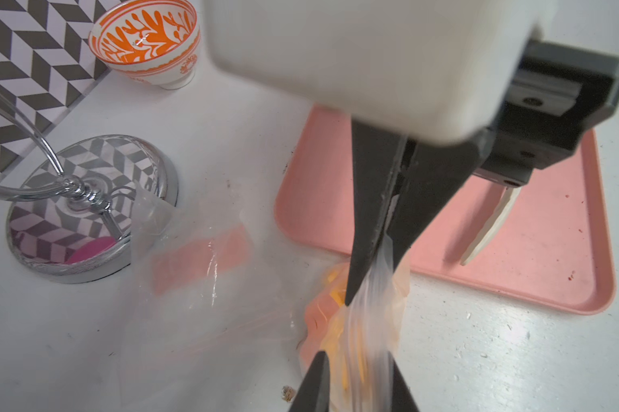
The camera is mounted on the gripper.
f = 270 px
- Sideways adjustment for the orange-patterned bowl at column 146, row 42? Measure in cm. Roughly is fine.
- 25 cm left.
- In the wrist-mounted camera's frame, is an up or a down shift needed to point at the orange-patterned bowl at column 146, row 42?
- Up.
- you're the gripper. is the chrome stand at column 91, row 205 less than 23 cm from your fingertips?
- Nope.
- How far is the orange-patterned bowl at column 146, row 42 beyond where the jaws currently end, along the gripper axis? Measure in cm. Roughly is fine.
- 33 cm.
